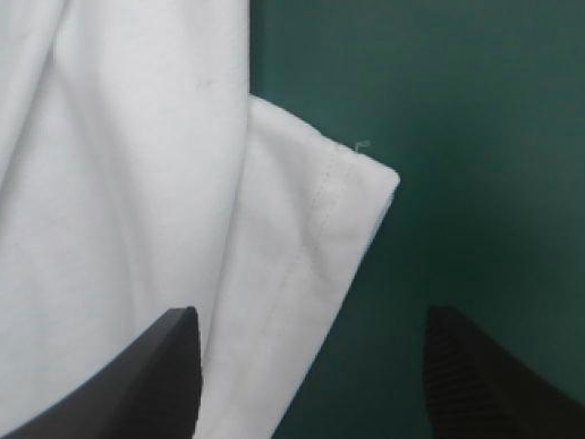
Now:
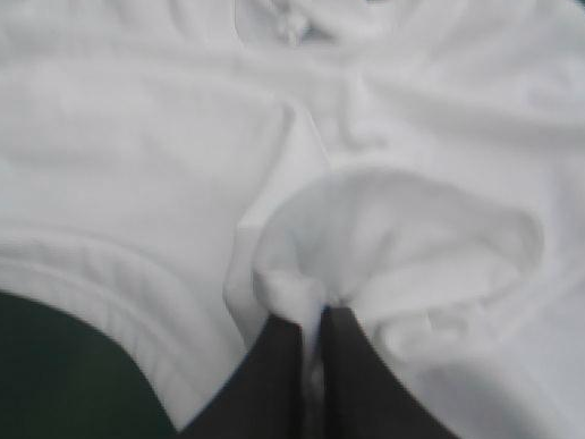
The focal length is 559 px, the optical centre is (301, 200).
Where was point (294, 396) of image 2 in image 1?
on the gripper
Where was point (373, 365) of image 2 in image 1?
on the gripper
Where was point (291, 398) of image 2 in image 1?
on the gripper
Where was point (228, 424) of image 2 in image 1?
on the gripper
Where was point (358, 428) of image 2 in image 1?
on the gripper
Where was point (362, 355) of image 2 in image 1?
on the gripper
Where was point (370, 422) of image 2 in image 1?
on the gripper
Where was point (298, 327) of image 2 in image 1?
on the gripper
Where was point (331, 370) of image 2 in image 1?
on the gripper
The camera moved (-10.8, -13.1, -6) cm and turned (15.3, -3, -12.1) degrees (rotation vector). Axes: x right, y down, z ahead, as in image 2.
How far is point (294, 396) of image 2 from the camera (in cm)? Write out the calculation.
Same point in image 1: it moves with the camera, so can't triangulate
Depth ≈ 9.1 cm
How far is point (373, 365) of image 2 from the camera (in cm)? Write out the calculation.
Same point in image 1: it moves with the camera, so can't triangulate
Depth ≈ 9.2 cm
